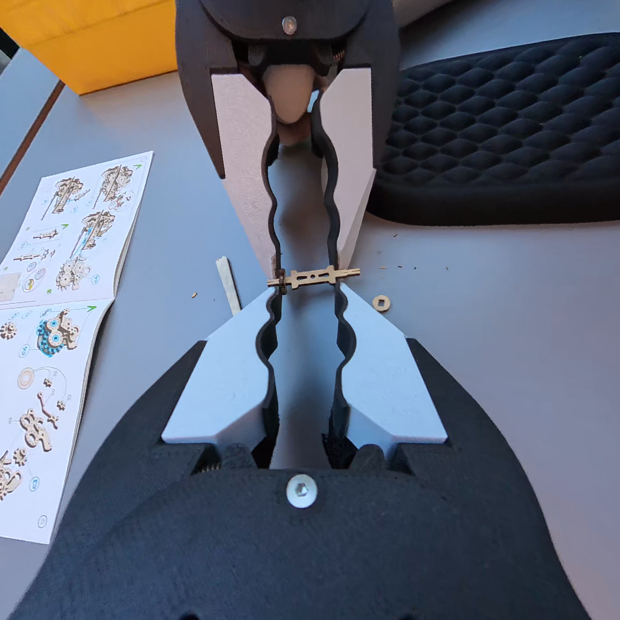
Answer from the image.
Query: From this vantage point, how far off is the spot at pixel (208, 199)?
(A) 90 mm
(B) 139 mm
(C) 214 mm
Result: (C) 214 mm
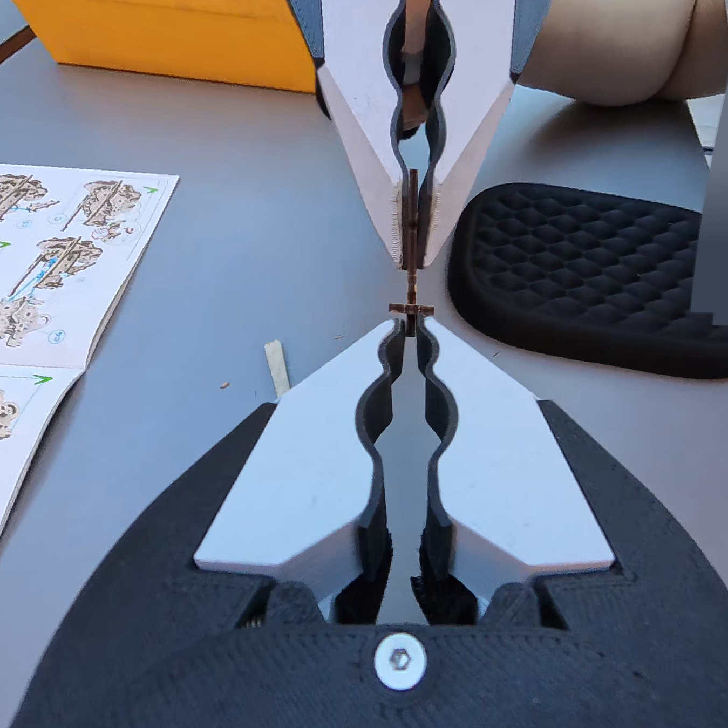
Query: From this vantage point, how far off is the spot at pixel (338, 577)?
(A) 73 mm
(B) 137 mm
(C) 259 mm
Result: (A) 73 mm
